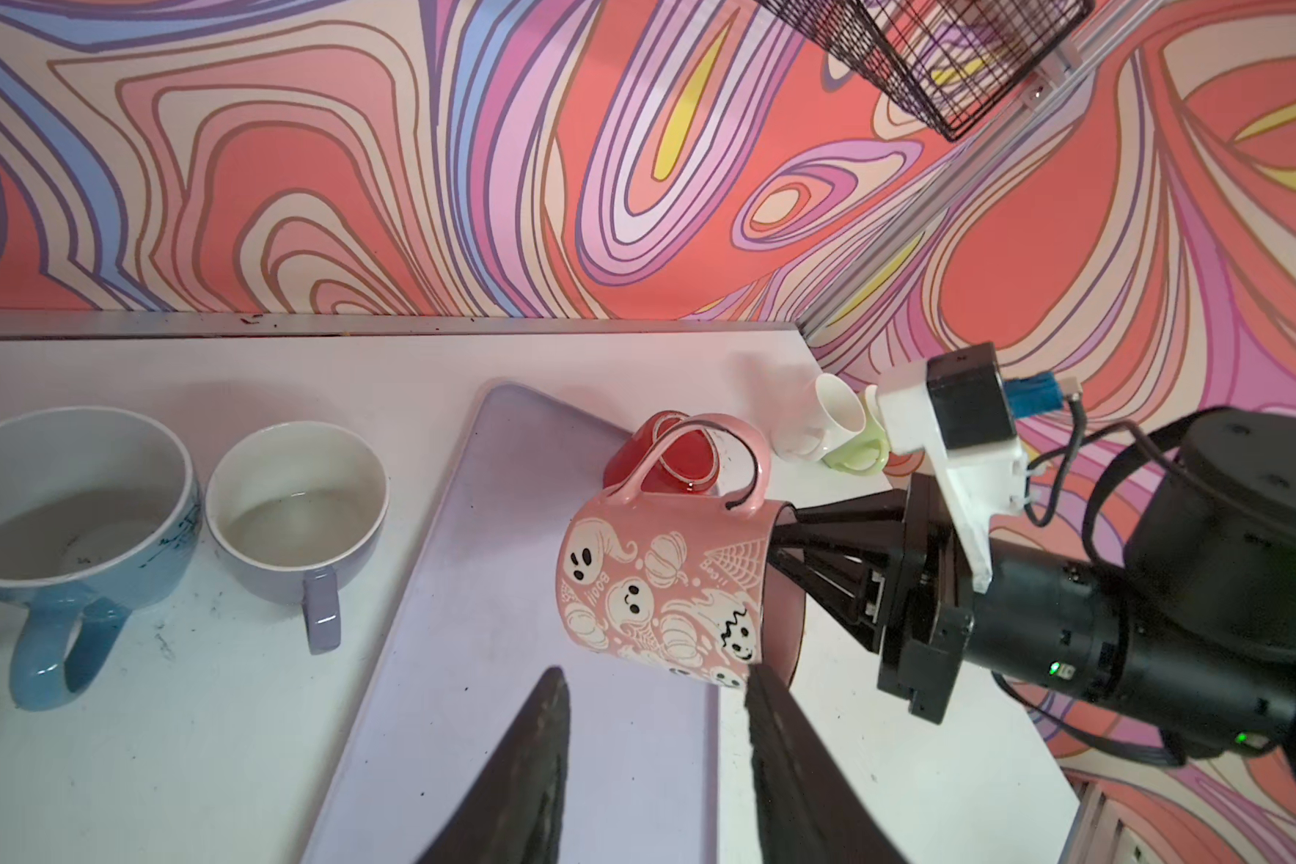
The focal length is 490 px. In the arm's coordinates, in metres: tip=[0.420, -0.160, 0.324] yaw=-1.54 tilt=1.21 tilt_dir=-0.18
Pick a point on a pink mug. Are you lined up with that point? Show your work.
Pink mug: pixel (652, 585)
Going straight down, the gripper lands at: (407, 804)
Gap right in the picture: about 0.060 m
Gap up in the picture: about 0.070 m
Picture right, in the arm's axes = (cos(yaw), sin(yaw)) = (cos(-1.54), sin(-1.54)) = (0.031, -1.000)
Picture up, in the arm's axes = (-sin(yaw), cos(yaw)) = (1.000, 0.031)
Move = gap right * picture right + gap up * picture up = 0.060 * (0.031, -1.000) + 0.070 * (1.000, 0.031) = (0.072, -0.058) m
New position = tip + move = (0.420, -0.160) + (0.072, -0.058) = (0.492, -0.218) m
Length of the move = sqrt(0.072^2 + (-0.058)^2) = 0.092 m
Lined up (within 0.02 m)? 0.092 >= 0.02, so no
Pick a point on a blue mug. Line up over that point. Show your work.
Blue mug: pixel (74, 501)
Going straight down, the gripper lands at: (407, 804)
Gap right in the picture: about -0.209 m
Gap up in the picture: about 0.118 m
Picture right, in the arm's axes = (cos(yaw), sin(yaw)) = (cos(-1.54), sin(-1.54)) = (0.031, -1.000)
Picture up, in the arm's axes = (-sin(yaw), cos(yaw)) = (1.000, 0.031)
Move = gap right * picture right + gap up * picture up = -0.209 * (0.031, -1.000) + 0.118 * (1.000, 0.031) = (0.112, 0.213) m
New position = tip + move = (0.420, -0.160) + (0.112, 0.213) = (0.532, 0.053) m
Length of the move = sqrt(0.112^2 + 0.213^2) = 0.241 m
Lined up before the move (within 0.02 m)? 0.241 >= 0.02, so no
